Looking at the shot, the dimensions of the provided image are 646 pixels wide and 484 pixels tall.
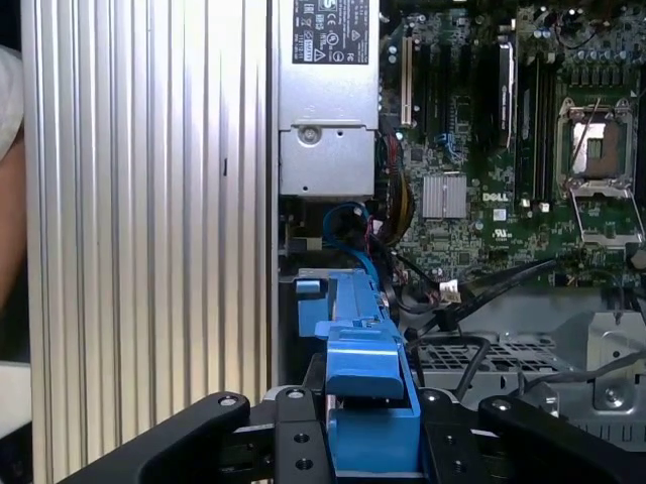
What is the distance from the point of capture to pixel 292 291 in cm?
28.6

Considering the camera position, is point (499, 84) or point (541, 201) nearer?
point (499, 84)

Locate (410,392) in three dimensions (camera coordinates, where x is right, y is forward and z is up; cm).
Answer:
(2.5, 11.4, -4.2)

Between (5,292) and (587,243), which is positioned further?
(5,292)

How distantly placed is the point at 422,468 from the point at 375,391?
0.071 feet

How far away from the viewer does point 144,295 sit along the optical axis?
17.14 inches

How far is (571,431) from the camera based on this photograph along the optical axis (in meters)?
0.10

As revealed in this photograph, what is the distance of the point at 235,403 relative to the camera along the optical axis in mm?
106

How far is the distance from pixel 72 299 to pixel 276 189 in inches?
12.60

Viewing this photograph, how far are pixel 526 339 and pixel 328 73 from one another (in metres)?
0.35

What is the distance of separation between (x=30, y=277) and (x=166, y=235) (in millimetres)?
161

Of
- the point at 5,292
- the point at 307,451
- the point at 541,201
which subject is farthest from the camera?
the point at 5,292

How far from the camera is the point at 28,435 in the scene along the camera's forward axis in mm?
579

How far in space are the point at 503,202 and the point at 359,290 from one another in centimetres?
27.2

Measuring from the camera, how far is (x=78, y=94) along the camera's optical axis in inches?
16.93

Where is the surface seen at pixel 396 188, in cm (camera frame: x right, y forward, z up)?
(6.0, 33.2, 4.8)

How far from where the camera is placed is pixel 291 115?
26.0 cm

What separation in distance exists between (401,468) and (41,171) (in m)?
0.49

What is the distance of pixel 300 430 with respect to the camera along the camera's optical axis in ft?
0.31

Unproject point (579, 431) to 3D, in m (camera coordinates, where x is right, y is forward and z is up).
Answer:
(0.062, 0.096, -0.045)

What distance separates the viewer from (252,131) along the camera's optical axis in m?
0.43

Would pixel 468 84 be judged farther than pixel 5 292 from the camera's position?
No

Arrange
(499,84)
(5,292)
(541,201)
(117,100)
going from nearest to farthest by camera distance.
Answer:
(499,84), (541,201), (117,100), (5,292)
